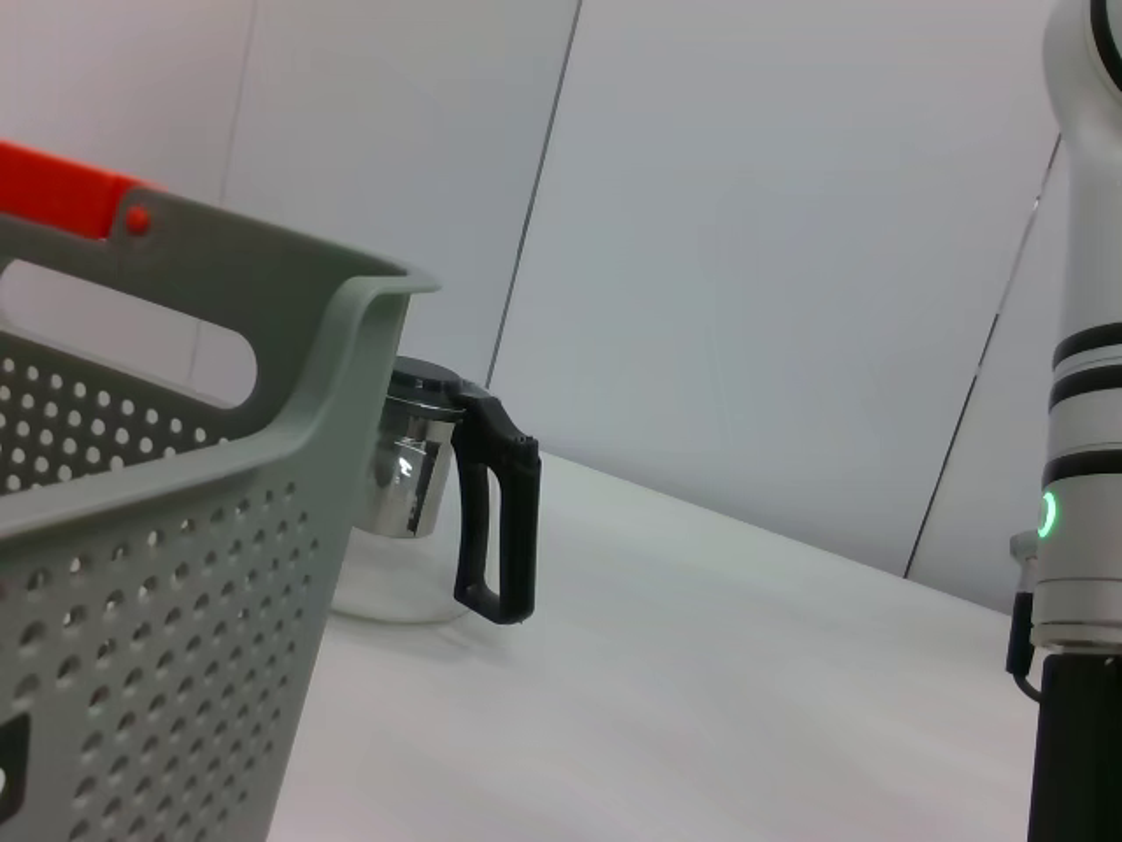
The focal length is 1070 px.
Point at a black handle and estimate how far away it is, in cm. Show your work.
Location: (488, 439)
Edge pixels: (496, 399), (496, 621)
Size in the image = 621 - 399 = 222 px
Real size ≈ 10.7 cm
Distance = focal length * real size / size in the image = 1070 * 10.7 / 222 = 51.6 cm
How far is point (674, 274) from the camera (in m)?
0.872
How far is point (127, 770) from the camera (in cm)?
22.7
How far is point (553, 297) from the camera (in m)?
0.907
